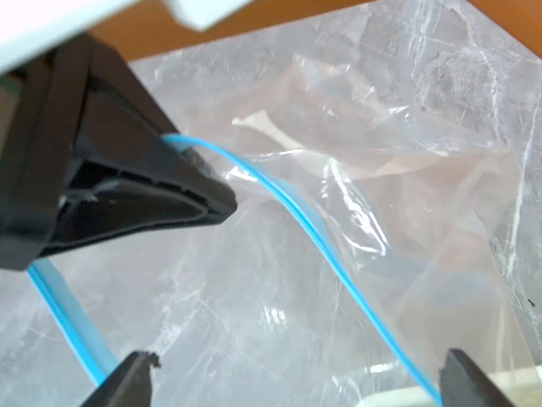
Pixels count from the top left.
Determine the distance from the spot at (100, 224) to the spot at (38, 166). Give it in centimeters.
6.1 cm
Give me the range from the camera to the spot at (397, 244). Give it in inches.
13.2 in
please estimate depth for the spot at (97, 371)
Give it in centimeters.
15.2 cm
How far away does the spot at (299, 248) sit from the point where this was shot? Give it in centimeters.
34.4 cm
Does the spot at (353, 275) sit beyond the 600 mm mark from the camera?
nope
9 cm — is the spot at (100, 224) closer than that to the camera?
nope
